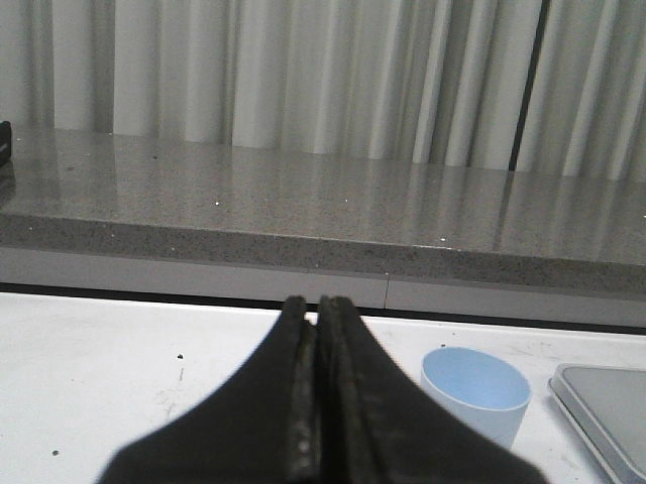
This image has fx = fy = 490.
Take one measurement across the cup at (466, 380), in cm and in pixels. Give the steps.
True span ≈ 7.8 cm
Endpoints: (426, 356), (522, 415)
Span in the image = √((522 - 426)² + (415 - 356)²) = 113 px
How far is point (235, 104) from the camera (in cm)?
120.0
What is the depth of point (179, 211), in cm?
63.1
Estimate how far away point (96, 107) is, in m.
1.175
